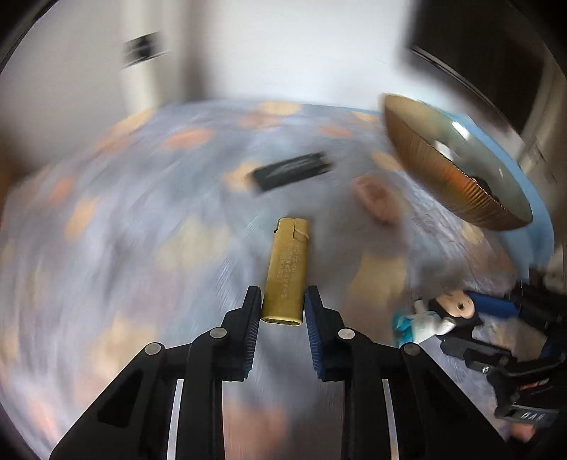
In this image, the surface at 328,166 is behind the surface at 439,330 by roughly 0.126 metres.
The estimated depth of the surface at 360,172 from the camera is 0.233 metres.
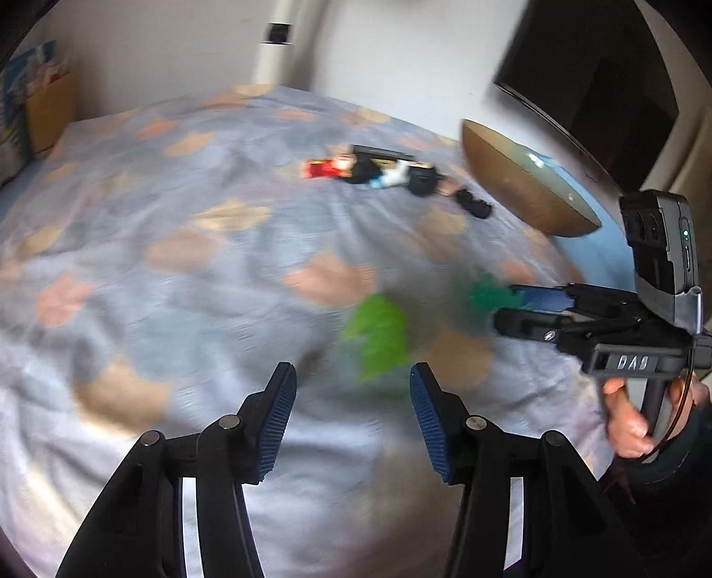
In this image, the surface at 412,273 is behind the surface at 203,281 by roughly 0.053 metres.
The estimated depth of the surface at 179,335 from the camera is 0.122 metres.
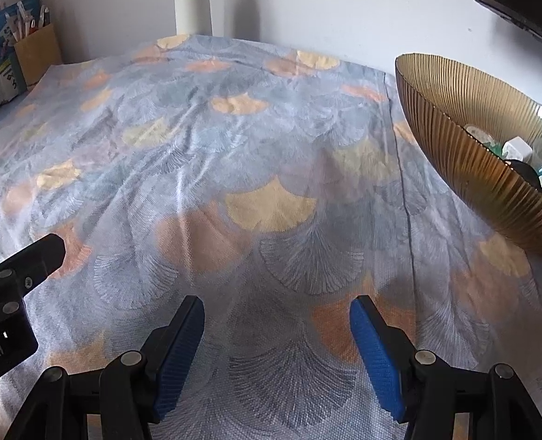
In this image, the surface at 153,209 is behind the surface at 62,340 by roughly 0.063 metres.
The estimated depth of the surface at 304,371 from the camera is 0.114 metres.
